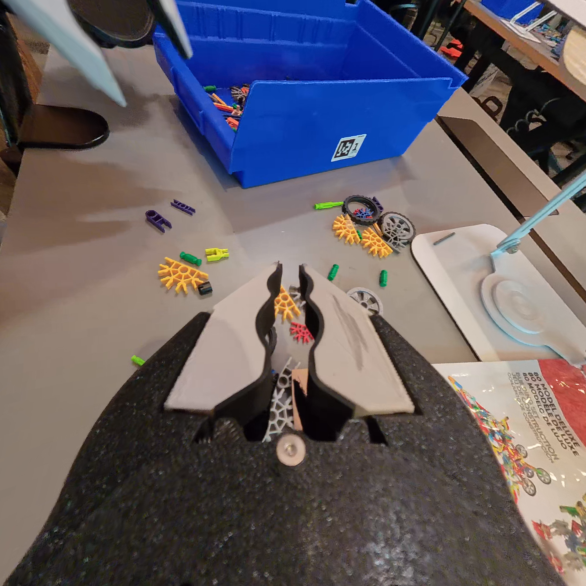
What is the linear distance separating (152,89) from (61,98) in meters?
0.097

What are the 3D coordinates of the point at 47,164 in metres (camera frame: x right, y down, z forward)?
(-0.225, -0.118, 0.226)

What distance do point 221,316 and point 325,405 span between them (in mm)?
49

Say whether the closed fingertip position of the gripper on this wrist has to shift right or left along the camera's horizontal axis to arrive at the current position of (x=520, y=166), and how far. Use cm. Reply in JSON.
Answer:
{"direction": "right", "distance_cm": 41.5}

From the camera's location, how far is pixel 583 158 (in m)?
1.358

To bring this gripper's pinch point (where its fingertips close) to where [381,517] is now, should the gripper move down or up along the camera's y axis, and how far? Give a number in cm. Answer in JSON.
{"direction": "down", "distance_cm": 5.4}

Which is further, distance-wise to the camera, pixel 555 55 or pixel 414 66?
pixel 555 55

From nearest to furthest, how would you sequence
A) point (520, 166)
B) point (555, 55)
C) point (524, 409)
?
point (524, 409)
point (520, 166)
point (555, 55)

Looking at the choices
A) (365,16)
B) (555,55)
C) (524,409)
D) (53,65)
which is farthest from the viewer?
(555,55)

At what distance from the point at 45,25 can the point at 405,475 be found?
0.823 feet

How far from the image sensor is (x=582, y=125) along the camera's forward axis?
4.040ft

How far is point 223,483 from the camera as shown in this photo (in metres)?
0.046

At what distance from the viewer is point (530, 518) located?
171 mm

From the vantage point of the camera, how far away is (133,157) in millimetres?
253

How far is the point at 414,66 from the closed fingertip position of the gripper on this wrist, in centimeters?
36.5

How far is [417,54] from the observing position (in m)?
0.314

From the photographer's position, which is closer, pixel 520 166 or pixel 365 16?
pixel 365 16

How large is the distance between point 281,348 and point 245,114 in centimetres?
18.4

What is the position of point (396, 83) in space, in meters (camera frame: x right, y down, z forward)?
(0.099, -0.201, 0.235)

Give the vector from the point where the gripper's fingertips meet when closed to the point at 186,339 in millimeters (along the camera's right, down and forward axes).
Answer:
(-36, 31, -69)

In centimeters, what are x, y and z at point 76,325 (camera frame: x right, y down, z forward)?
(-15.0, 2.3, 17.1)

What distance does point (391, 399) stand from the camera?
2.58 inches

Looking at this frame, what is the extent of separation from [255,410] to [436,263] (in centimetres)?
27.6

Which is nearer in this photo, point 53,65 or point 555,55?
point 53,65

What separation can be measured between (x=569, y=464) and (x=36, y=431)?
0.373 m

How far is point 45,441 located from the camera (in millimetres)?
140

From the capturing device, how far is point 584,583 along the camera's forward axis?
0.159 meters
